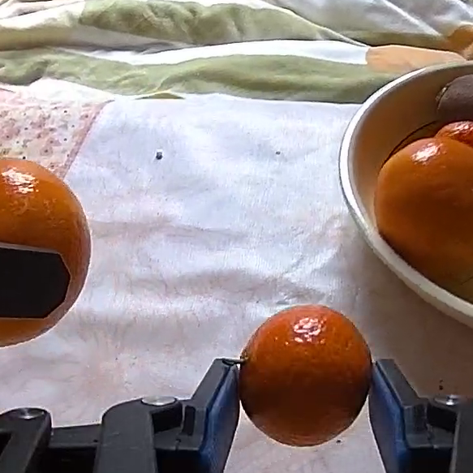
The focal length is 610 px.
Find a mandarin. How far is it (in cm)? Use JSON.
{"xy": [307, 376], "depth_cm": 13.1}
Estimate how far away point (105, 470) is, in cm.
7.4
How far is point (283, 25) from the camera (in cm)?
78.9
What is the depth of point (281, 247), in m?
0.303
